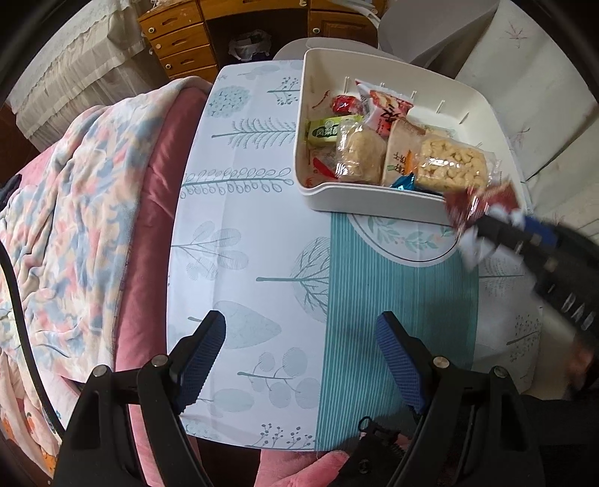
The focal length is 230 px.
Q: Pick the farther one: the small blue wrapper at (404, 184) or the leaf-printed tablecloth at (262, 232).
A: leaf-printed tablecloth
